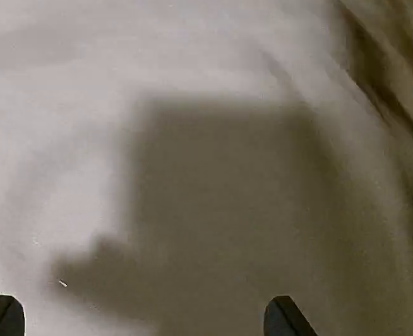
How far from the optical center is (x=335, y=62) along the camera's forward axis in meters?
0.24

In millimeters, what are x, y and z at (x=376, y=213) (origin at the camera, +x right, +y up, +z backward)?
(106, -26, -221)

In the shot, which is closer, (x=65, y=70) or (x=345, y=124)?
(x=65, y=70)

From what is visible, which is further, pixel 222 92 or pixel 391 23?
pixel 391 23

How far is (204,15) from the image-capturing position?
22.3cm

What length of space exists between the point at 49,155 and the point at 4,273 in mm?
65

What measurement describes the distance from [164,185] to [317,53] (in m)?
0.13

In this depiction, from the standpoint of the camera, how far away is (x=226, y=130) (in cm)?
21.1

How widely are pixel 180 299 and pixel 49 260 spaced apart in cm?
6.9

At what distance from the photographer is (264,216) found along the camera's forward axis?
203 mm

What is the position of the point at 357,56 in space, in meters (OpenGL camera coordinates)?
(0.106, 0.077, -0.246)

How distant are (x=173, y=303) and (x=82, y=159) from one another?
3.44 inches

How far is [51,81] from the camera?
0.20m

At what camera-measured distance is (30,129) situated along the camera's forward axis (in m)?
0.19

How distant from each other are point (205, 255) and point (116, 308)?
0.05 m

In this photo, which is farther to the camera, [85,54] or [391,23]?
[391,23]

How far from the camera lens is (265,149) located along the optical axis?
21.3cm

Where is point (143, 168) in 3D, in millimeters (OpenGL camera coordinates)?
(-32, 0, -196)

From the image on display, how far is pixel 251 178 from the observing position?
0.681 feet

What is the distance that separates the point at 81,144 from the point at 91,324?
0.09m

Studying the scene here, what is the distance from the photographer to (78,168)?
0.19 metres
